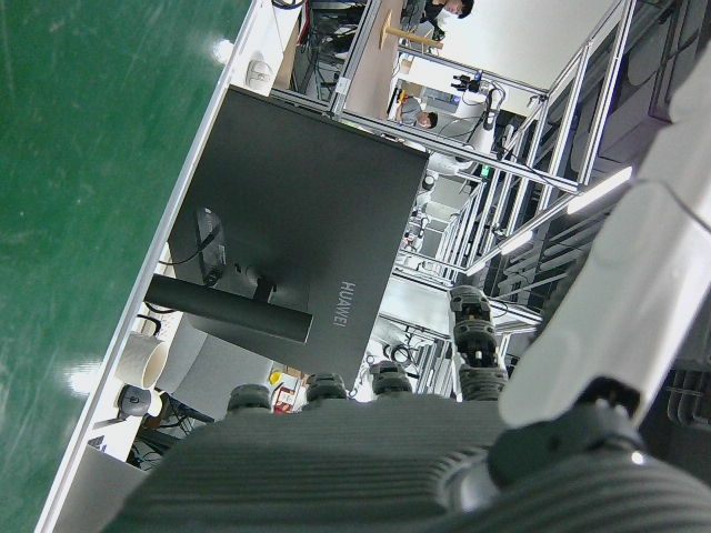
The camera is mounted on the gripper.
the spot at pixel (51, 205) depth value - 17.0 cm.
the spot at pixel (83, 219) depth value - 19.5 cm.
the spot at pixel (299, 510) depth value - 8.3 cm.
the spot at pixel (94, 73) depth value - 17.0 cm.
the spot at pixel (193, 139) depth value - 28.0 cm.
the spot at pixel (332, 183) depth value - 55.4 cm.
